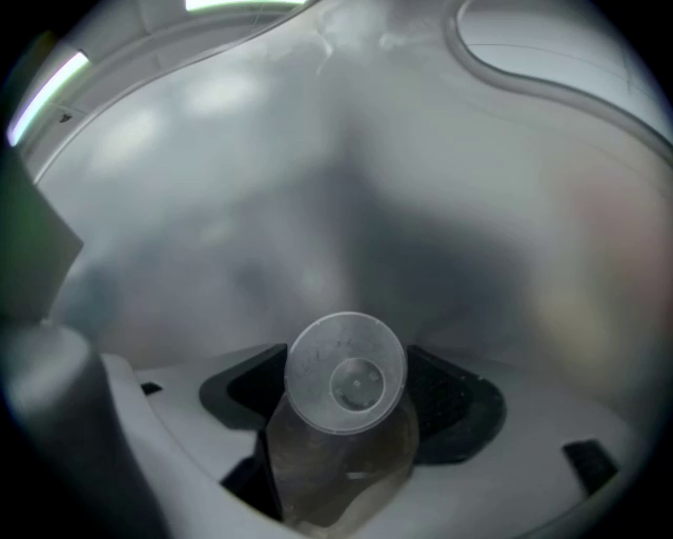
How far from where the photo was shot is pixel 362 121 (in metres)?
0.247

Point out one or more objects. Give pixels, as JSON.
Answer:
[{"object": "clear plastic cup", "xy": [346, 378]}, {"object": "basket wall", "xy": [263, 190]}]
